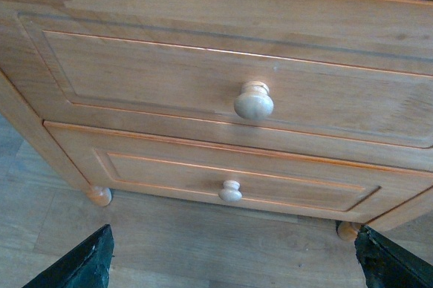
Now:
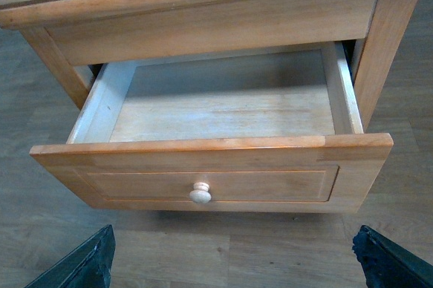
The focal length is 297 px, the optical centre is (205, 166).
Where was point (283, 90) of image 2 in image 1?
hidden
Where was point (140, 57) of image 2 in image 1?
out of view
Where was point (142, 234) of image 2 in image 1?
hidden
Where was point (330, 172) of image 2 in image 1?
out of view
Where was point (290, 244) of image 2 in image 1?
out of view
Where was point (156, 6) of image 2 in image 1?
out of view
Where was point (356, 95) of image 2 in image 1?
out of view
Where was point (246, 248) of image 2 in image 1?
out of view
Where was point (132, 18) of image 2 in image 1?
out of view
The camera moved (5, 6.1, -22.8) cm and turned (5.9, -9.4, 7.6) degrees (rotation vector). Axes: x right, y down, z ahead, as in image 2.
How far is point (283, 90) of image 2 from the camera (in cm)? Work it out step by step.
Same point in image 1: hidden, so can't triangulate
Depth by eye ≈ 44.4 cm
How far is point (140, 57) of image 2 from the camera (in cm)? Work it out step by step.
Same point in image 1: out of view, so can't triangulate
Depth by eye ≈ 37.7 cm
